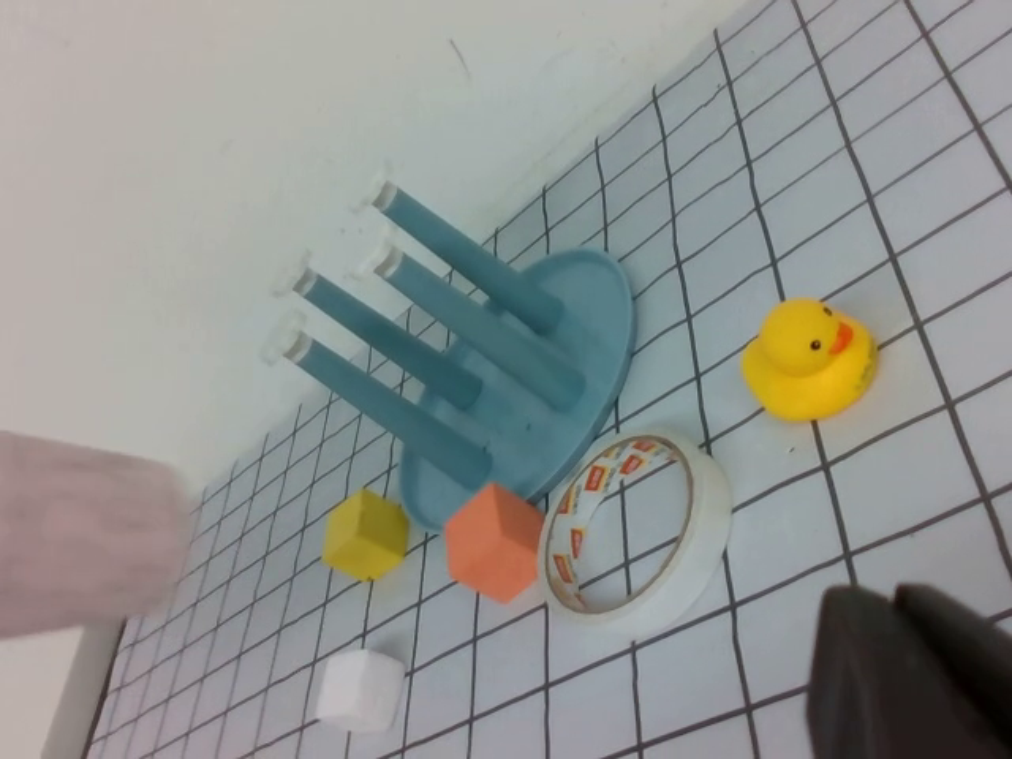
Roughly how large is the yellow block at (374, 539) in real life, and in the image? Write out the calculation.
Physical span ≈ 4.7 cm
Edge pixels: (327, 519), (404, 552)
Span in the image = sqrt((404 - 327)^2 + (552 - 519)^2) = 84 px
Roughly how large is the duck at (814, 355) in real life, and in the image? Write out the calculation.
Physical span ≈ 4.2 cm
Edge pixels: (774, 414), (843, 314)
Span in the image = sqrt((843 - 774)^2 + (414 - 314)^2) = 121 px
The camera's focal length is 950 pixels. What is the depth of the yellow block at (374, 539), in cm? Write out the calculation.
Depth = focal length * physical span / span in the image = 950 * 4.7 / 84 = 53.2 cm
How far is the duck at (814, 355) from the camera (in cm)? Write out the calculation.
Depth = focal length * physical span / span in the image = 950 * 4.2 / 121 = 33.0 cm
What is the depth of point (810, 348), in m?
0.323
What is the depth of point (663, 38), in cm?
53.5
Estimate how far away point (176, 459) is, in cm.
74.8
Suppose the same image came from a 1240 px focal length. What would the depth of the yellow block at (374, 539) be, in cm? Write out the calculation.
Depth = focal length * physical span / span in the image = 1240 * 4.7 / 84 = 69.4 cm
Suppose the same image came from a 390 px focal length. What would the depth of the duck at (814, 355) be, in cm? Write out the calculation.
Depth = focal length * physical span / span in the image = 390 * 4.2 / 121 = 13.5 cm
